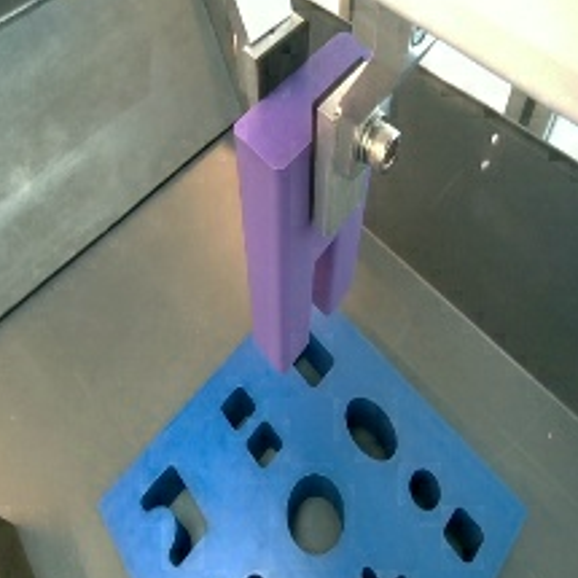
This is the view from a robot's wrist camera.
Taking depth into account, the blue block seen at <321, 504> and the spot at <111, 563> are 17.9 cm apart.
The blue block seen at <321, 504> has a depth from the camera of 35.2 cm.
As far as I can tell, the spot at <323, 133> is 11.8 cm from the camera.
The depth of the spot at <517, 184> is 35.2 cm.
In terms of distance to the camera, between the spot at <444, 315> and the spot at <111, 563> the larger belongs to the spot at <444, 315>.
The spot at <208, 275> has a depth from the camera of 47.2 cm.
